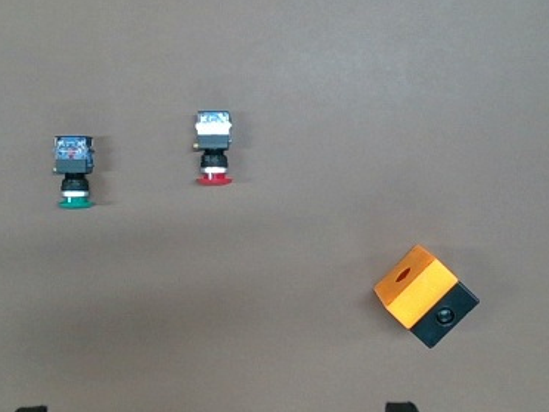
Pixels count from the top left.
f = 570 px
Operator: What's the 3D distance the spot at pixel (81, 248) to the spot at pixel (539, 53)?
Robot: It's about 55.0 cm.
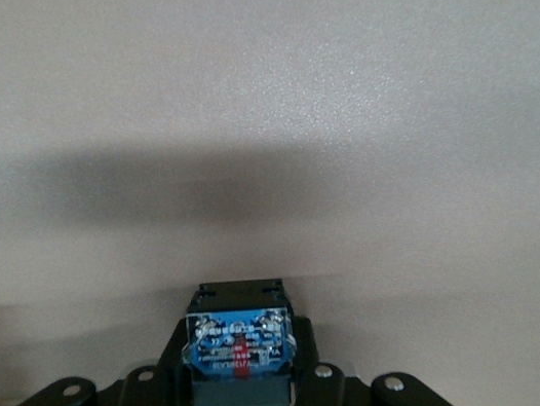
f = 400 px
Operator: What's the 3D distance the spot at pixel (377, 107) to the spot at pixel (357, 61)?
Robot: It's about 1.8 cm.
